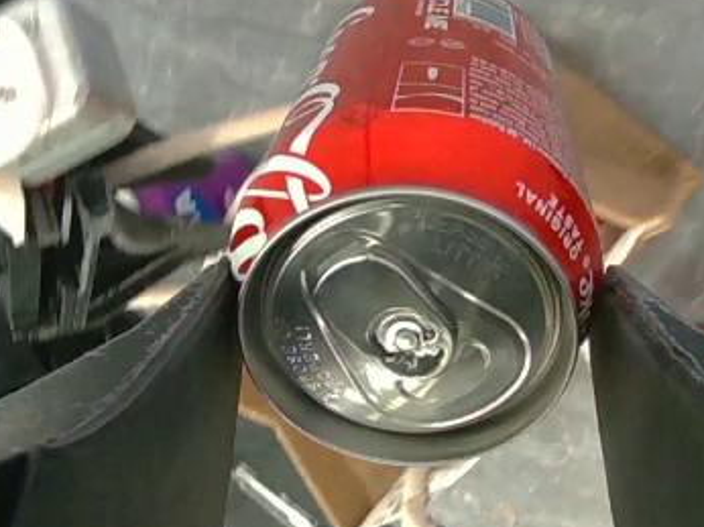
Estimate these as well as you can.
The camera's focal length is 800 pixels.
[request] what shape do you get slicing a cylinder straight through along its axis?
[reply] a rectangle
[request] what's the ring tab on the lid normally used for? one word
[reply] opening
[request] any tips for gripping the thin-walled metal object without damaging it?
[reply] squeeze gently so it doesn't dent
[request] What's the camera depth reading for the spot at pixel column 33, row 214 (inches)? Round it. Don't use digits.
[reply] Ten inches
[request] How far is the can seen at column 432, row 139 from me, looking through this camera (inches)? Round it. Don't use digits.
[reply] Five inches
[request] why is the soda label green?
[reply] It isn't green, the label is red with white lettering.
